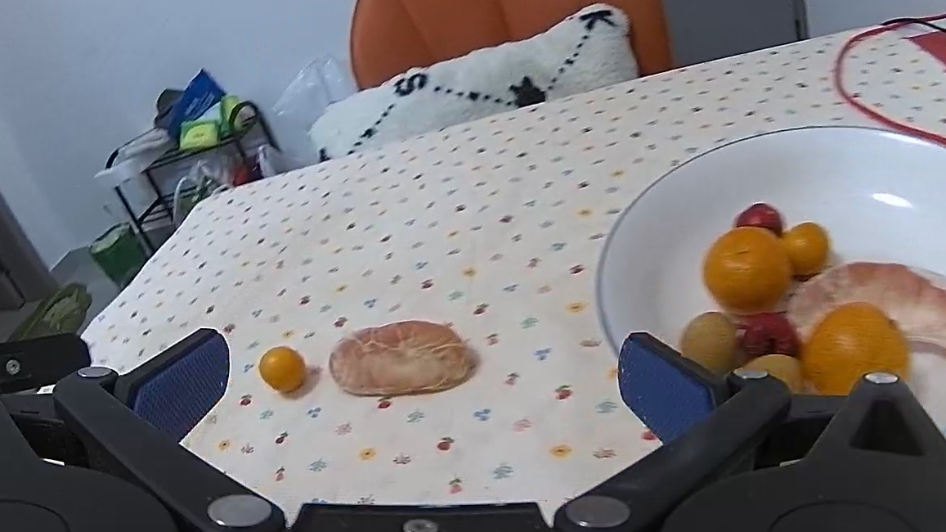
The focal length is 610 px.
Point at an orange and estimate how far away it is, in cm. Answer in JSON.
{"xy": [281, 367], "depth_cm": 30.8}
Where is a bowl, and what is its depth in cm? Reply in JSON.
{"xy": [836, 164], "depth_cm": 26.6}
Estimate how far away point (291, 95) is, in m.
1.767
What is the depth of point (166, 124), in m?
2.026
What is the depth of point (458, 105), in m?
0.826
